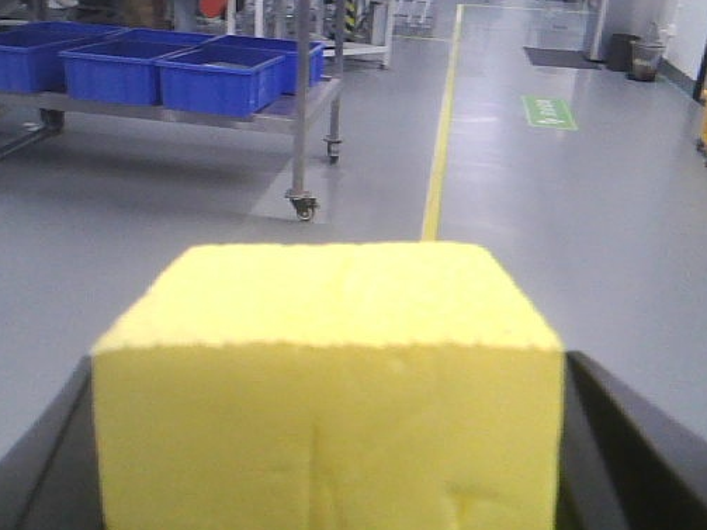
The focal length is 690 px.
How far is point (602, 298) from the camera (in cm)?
208.9
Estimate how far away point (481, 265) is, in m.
0.095
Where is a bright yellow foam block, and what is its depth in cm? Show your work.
Position in the image: (333, 406)
Endpoints: (94, 406), (561, 406)
Apparent span = 561 - 94 = 467 px
Actual span ≈ 5.1 cm
Depth = focal length * actual span / apparent span = 690 * 5.1 / 467 = 7.5 cm
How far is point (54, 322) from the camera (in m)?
1.894
